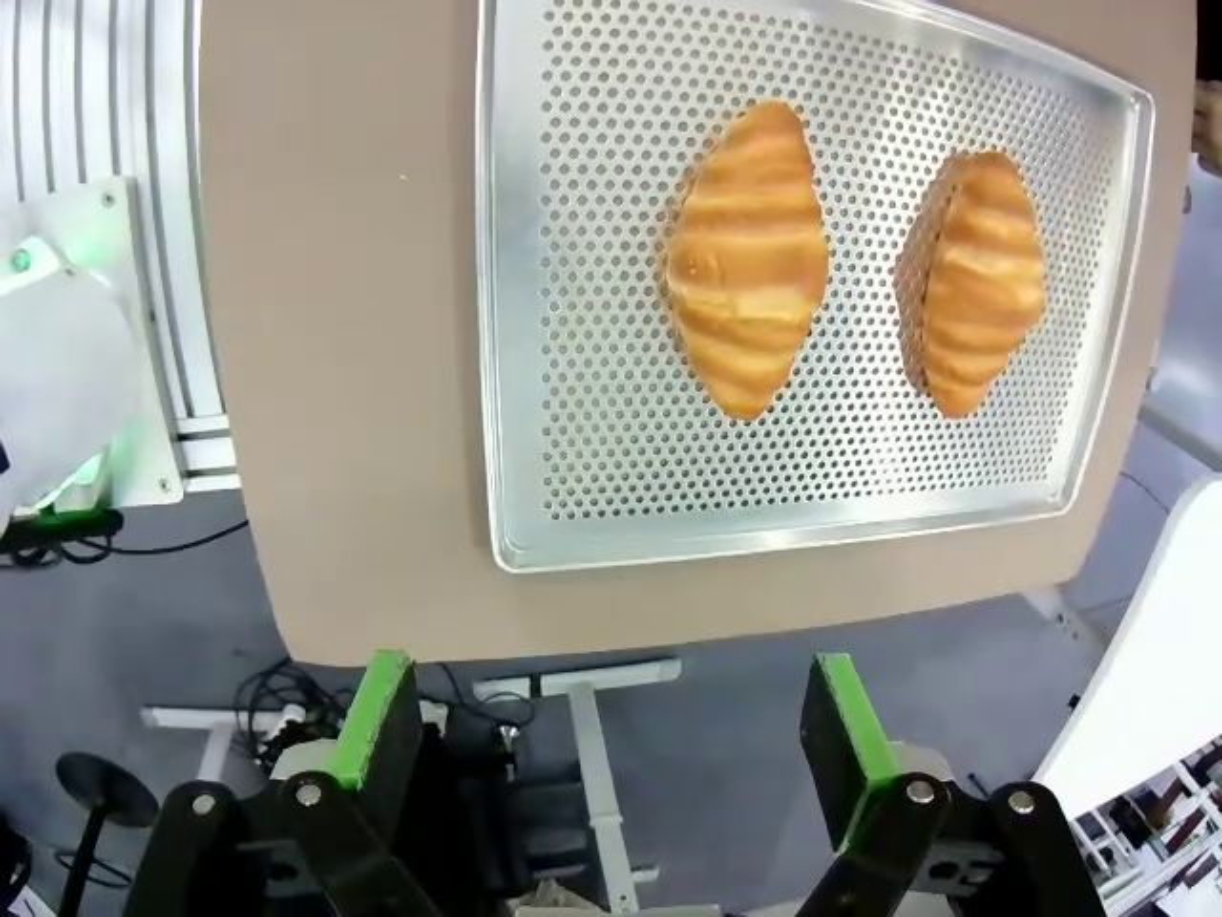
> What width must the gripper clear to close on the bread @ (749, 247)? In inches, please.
2.7
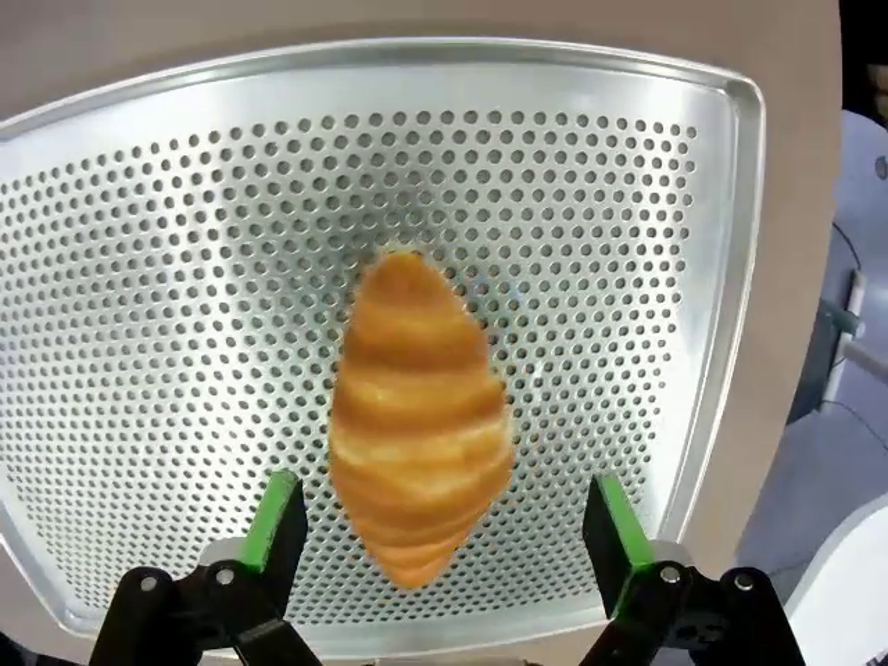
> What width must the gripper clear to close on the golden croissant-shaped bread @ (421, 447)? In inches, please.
2.4
